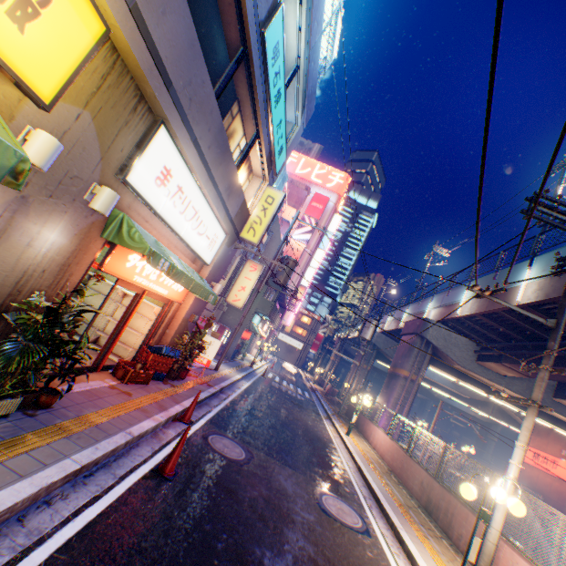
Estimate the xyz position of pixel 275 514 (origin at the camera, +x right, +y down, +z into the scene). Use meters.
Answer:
(-0.14, 4.48, 5.59)

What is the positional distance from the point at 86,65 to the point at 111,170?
5.22 feet

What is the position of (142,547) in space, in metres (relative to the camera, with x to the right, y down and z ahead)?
(-1.72, 3.23, 3.53)

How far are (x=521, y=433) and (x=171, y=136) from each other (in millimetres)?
9996

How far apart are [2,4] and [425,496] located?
47.0 feet

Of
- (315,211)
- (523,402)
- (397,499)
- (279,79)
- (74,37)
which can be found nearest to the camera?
(74,37)

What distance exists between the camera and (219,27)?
6471 millimetres

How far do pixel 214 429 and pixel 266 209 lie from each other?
820 centimetres

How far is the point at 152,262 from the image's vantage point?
5.56 m

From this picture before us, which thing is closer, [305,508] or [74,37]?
[74,37]

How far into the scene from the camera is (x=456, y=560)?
7001mm

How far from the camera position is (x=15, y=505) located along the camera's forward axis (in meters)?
3.07

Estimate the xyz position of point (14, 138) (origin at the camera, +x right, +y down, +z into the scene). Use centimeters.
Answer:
(-263, -141, 288)

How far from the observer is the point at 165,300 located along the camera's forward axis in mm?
9292

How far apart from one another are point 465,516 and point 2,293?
11.6 m

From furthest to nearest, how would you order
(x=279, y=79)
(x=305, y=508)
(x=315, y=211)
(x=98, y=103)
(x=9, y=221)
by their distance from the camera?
1. (x=315, y=211)
2. (x=279, y=79)
3. (x=305, y=508)
4. (x=98, y=103)
5. (x=9, y=221)

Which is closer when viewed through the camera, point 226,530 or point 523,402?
point 226,530

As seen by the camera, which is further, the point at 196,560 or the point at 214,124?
the point at 214,124

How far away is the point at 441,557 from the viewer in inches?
268

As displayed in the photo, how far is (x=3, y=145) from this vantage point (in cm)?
261

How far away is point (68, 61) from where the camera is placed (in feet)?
11.7

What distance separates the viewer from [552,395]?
1990 centimetres

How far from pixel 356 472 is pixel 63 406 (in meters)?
9.90
